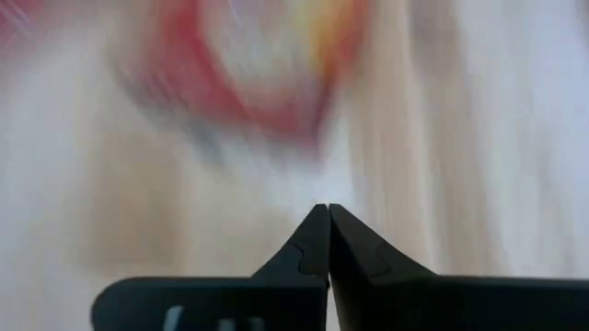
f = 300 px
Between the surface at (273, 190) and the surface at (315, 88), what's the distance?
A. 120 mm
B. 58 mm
B. 58 mm
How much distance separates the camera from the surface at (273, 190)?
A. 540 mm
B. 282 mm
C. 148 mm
C. 148 mm
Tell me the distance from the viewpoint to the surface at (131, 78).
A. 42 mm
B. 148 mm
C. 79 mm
B. 148 mm
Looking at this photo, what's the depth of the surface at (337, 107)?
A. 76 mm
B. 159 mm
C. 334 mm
B. 159 mm
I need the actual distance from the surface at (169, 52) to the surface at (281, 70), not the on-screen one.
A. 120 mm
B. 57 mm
B. 57 mm
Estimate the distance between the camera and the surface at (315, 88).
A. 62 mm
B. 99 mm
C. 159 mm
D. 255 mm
C. 159 mm
